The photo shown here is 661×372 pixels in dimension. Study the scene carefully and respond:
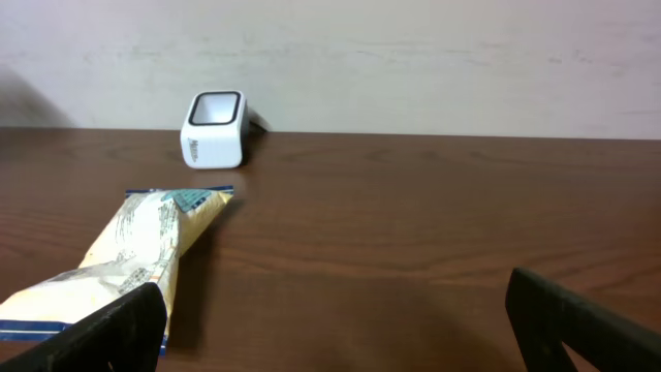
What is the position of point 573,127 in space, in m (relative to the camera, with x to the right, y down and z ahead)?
(0.412, -0.095, 0.556)

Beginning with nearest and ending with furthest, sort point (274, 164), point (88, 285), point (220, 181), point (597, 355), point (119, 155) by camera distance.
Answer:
point (597, 355), point (88, 285), point (220, 181), point (274, 164), point (119, 155)

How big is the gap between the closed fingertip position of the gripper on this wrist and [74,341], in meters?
0.058

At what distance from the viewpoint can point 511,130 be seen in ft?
1.868

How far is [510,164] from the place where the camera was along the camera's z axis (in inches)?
19.34

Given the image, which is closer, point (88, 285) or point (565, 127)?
point (88, 285)

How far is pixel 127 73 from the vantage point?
58.1 centimetres

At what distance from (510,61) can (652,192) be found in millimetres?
255

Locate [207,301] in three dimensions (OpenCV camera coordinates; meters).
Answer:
(-0.107, 0.104, 0.297)

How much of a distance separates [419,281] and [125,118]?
60.7 cm

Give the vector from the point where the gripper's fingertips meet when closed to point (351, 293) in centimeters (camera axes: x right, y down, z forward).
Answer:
(2.2, 6.3, 20.4)

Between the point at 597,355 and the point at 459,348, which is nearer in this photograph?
the point at 597,355

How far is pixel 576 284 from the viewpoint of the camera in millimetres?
301

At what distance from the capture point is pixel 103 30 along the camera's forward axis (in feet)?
1.791

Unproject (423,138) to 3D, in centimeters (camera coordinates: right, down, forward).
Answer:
(16.6, -7.8, 57.6)

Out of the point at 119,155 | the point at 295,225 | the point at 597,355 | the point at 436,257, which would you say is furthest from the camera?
the point at 119,155

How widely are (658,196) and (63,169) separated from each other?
2.709ft

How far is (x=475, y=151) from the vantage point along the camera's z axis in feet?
1.737

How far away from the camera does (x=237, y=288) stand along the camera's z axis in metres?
0.307

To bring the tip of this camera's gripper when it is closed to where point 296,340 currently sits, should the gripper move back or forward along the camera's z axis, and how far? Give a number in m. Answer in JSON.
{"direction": "forward", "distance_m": 0.167}

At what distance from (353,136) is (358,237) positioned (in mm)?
264

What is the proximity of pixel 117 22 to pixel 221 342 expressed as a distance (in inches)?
21.23

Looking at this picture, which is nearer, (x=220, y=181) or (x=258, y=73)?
(x=220, y=181)

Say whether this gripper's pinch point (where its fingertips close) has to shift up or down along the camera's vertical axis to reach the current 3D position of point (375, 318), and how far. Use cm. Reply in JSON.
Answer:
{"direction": "down", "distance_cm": 7.6}

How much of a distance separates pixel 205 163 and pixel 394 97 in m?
0.320

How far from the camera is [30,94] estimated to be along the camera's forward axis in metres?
0.622

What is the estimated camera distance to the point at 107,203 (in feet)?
1.417
